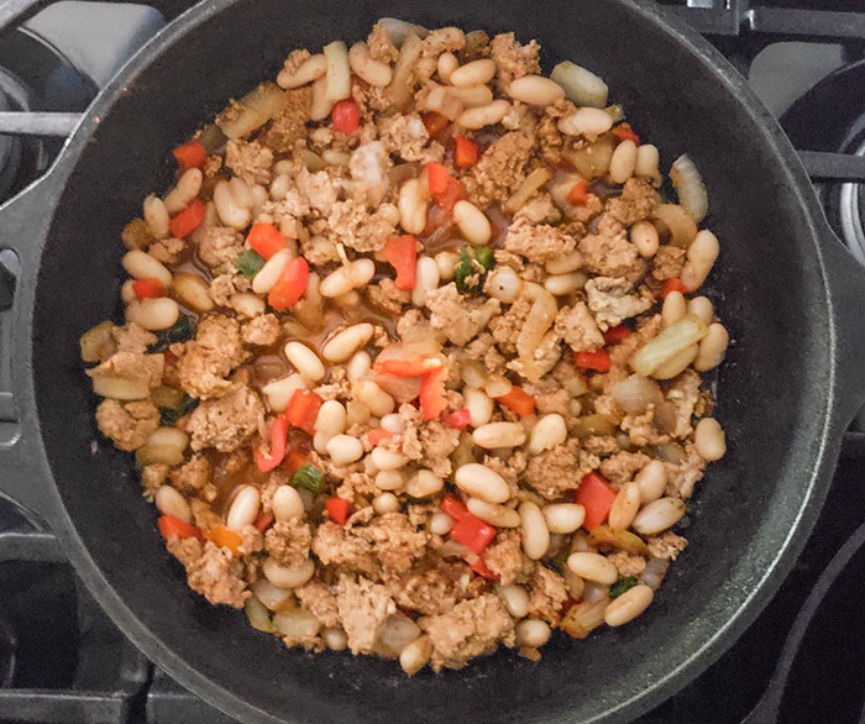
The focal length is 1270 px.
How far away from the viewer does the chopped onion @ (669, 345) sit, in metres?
~0.420 metres
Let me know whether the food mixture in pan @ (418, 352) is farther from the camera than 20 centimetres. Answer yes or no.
yes
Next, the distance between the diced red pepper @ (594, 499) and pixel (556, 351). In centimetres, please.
~5.1 centimetres
